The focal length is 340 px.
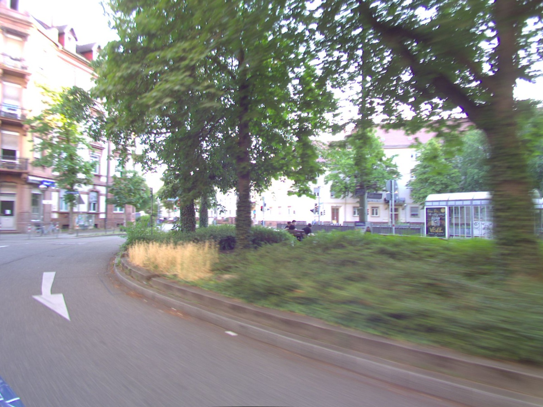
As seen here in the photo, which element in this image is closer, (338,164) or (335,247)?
(335,247)

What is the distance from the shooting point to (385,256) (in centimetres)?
688

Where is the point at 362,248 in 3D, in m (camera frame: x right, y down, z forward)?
(2.17, 1.05, 8.27)

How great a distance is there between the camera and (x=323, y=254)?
815cm

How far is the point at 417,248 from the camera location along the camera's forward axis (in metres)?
7.52

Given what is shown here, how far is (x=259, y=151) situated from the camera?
40.5 feet

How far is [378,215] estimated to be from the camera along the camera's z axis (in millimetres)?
57003

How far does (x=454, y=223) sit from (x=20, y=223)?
2963 cm

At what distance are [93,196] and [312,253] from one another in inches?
1215

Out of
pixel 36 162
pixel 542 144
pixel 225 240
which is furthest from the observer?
pixel 542 144

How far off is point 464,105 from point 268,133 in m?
6.49

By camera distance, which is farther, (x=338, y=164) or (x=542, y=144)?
(x=542, y=144)

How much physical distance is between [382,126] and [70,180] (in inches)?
855

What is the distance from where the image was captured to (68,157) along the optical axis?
24419 mm

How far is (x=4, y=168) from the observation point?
23586 mm

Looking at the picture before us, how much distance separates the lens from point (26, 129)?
24418 millimetres

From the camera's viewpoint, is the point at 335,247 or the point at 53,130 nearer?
the point at 335,247

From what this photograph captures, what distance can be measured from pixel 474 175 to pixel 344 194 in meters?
18.6

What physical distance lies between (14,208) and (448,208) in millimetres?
33978

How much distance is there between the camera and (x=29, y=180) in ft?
82.3

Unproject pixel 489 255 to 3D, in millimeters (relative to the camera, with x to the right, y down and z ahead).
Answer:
(4072, 949, 6565)

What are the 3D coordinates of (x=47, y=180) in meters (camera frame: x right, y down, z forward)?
(-18.67, -1.83, 27.22)

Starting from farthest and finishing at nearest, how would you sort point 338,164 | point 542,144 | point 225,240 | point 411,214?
point 411,214 > point 542,144 > point 338,164 > point 225,240
